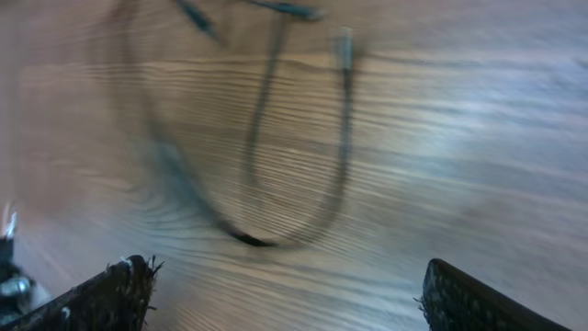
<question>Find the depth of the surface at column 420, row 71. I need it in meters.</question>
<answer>It's roughly 0.208 meters from the lens.</answer>
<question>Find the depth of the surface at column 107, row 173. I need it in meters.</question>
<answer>It's roughly 0.441 meters from the lens.</answer>
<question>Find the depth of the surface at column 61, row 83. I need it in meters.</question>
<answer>It's roughly 0.523 meters from the lens.</answer>
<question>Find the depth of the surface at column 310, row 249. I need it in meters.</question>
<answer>It's roughly 0.257 meters from the lens.</answer>
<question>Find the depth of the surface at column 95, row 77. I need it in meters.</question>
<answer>It's roughly 0.456 meters from the lens.</answer>
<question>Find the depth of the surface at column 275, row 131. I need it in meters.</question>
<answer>It's roughly 0.276 meters from the lens.</answer>
